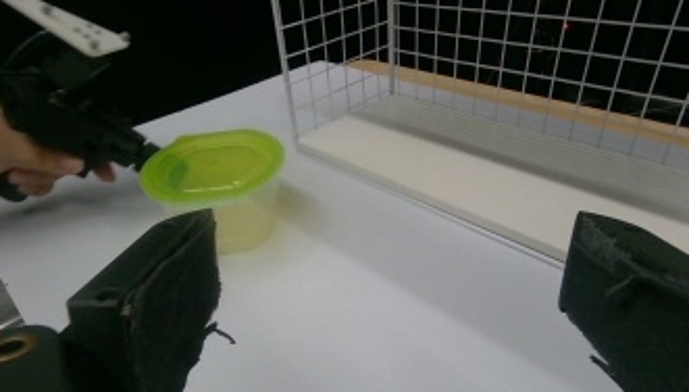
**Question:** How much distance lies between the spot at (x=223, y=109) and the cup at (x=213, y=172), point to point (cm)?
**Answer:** Roughly 24.8 centimetres in a straight line.

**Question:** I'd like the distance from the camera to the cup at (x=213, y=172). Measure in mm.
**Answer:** I'd estimate 365 millimetres.

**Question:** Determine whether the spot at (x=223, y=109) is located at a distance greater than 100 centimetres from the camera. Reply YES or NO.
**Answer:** NO.

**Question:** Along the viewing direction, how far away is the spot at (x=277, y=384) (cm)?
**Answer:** Maybe 24.3 centimetres.

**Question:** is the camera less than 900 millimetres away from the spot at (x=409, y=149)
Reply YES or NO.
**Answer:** YES.

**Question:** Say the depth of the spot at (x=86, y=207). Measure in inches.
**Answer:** Somewhere near 16.2 inches.

